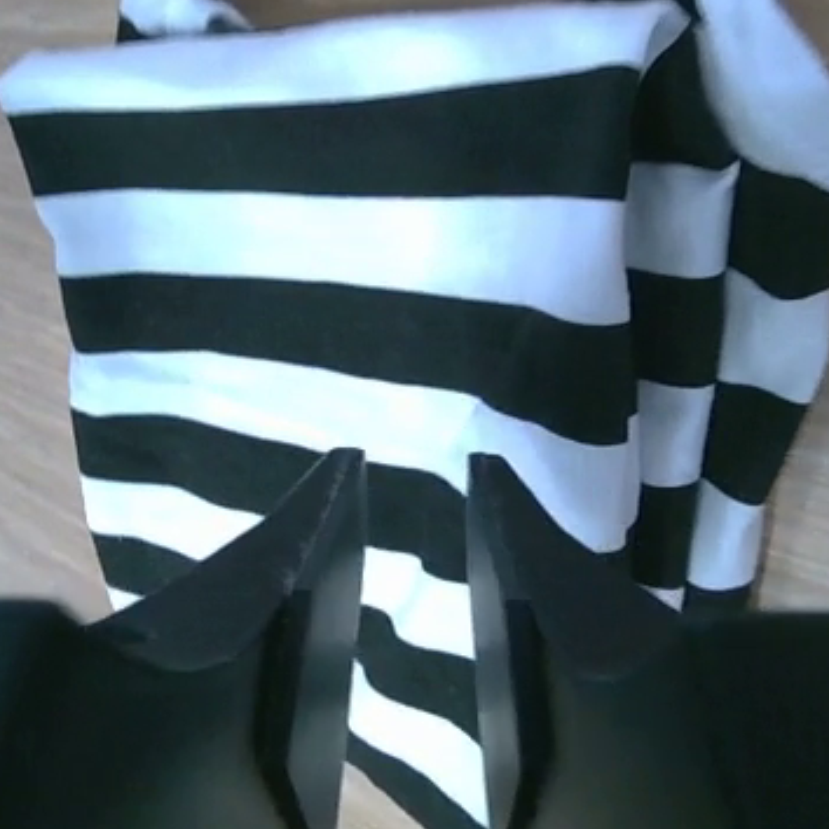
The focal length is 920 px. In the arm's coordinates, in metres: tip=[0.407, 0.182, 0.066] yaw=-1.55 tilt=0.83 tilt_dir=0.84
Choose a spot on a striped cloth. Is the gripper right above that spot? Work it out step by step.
Striped cloth: at (530, 233)
Spot straight below the gripper: (493, 420)
Gap right in the picture ≈ 0.007 m
Gap up in the picture ≈ 0.036 m
Picture right, in the arm's axes = (cos(yaw), sin(yaw)) = (cos(-1.55), sin(-1.55)) = (0.021, -1.000)
Picture up, in the arm's axes = (-sin(yaw), cos(yaw)) = (1.000, 0.021)
Move = gap right * picture right + gap up * picture up = 0.007 * (0.021, -1.000) + 0.036 * (1.000, 0.021) = (0.036, -0.006) m
New position = tip + move = (0.407, 0.182) + (0.036, -0.006) = (0.443, 0.176) m
Length of the move = sqrt(0.036^2 + (-0.006)^2) = 0.036 m
Lined up (within 0.02 m)? 0.036 >= 0.02, so no
